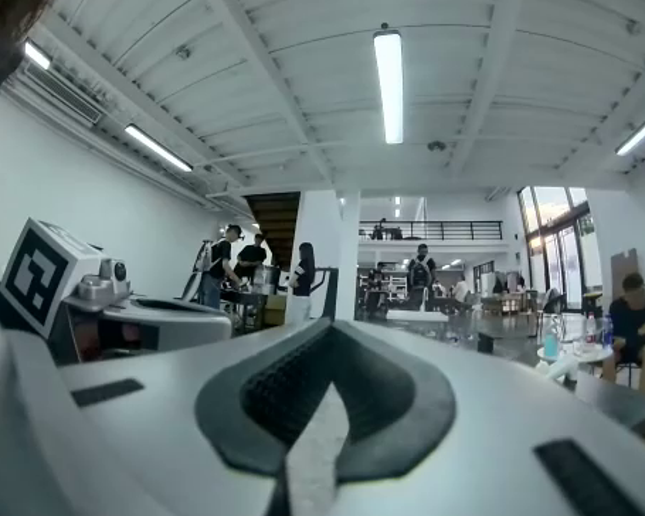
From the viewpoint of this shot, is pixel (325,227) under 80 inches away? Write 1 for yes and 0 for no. 0
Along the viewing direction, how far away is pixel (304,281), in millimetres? 2813 millimetres
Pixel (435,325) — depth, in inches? 91.3 inches
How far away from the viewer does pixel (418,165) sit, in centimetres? 273.2 centimetres
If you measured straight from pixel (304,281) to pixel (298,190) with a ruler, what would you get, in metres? 1.633 metres
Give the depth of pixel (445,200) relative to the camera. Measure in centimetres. 479.4 centimetres
